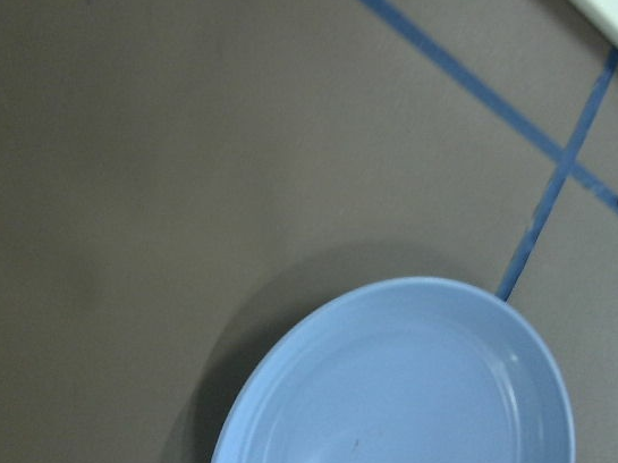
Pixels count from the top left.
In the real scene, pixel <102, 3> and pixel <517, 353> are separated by 0.27m, point to point.
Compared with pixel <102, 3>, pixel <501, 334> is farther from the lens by 0.05m.
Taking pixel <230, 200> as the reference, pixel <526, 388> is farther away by 0.04m.
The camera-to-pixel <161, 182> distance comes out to 0.24m.
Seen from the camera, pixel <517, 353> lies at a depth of 0.28m.
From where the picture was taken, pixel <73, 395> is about 0.23m away.
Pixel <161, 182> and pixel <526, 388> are 0.22m apart.
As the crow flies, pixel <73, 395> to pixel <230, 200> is 0.11m.
